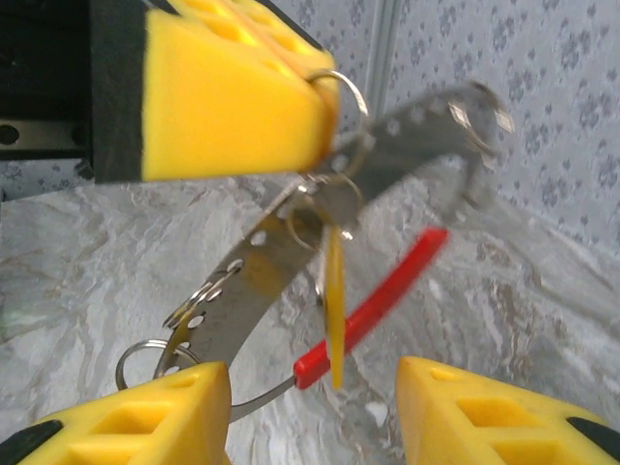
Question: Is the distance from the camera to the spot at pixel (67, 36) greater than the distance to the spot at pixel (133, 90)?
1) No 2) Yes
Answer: 2

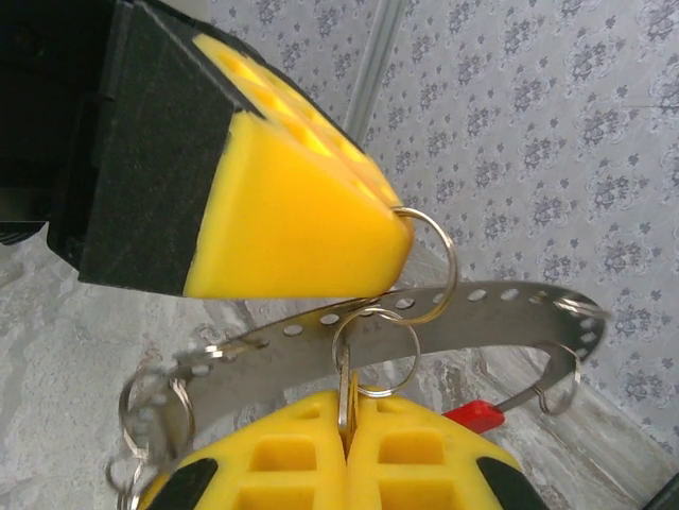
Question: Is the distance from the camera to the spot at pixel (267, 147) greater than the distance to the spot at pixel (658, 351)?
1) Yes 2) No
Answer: 2

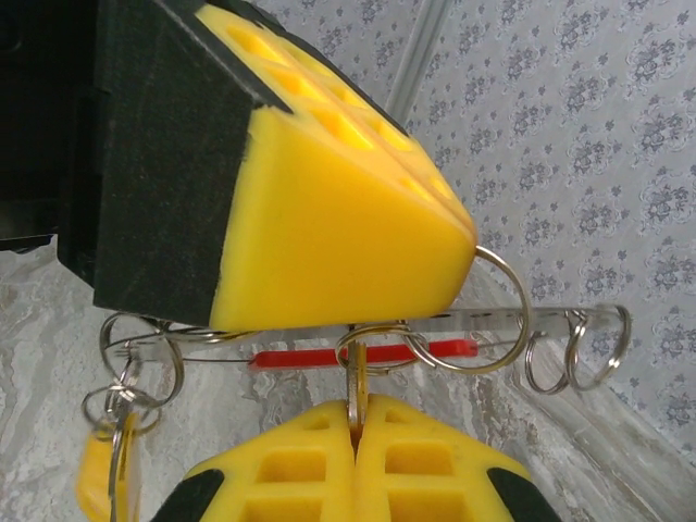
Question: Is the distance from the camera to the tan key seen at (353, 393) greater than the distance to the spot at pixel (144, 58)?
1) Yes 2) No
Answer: 1

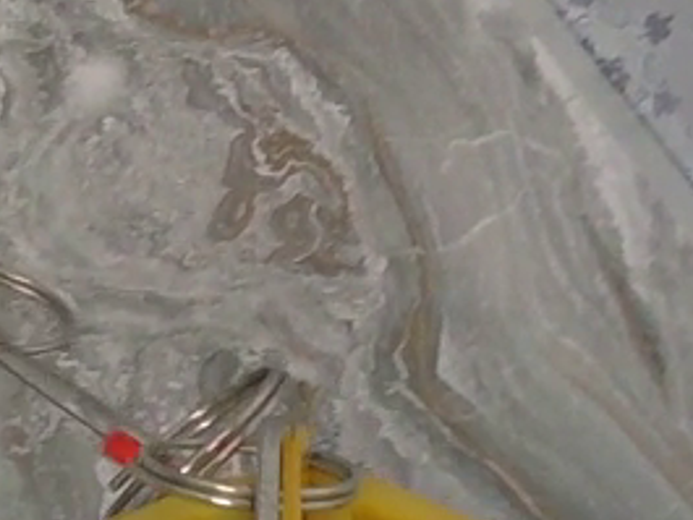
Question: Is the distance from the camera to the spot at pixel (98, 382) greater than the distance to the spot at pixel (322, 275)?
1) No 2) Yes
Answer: 1

